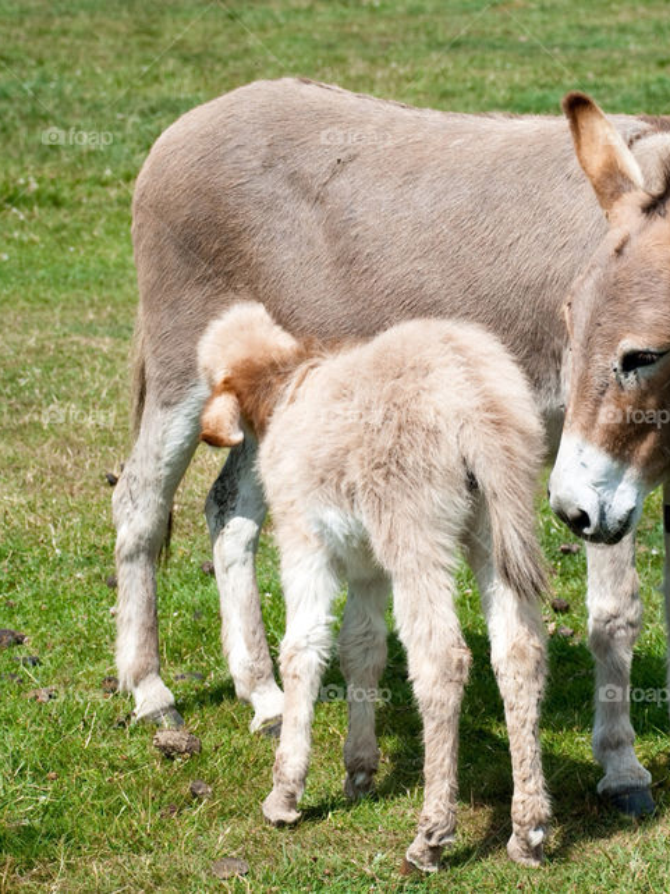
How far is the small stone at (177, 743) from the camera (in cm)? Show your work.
Edge pixels: (152, 743), (201, 743)
True size ≈ 18.3 cm
Size in the image = 201 - 152 = 49 px
Focal length ≈ 2730 px
Depth = focal length × true size / size in the image = 2730 × 18.3 / 49 = 1019.6 cm
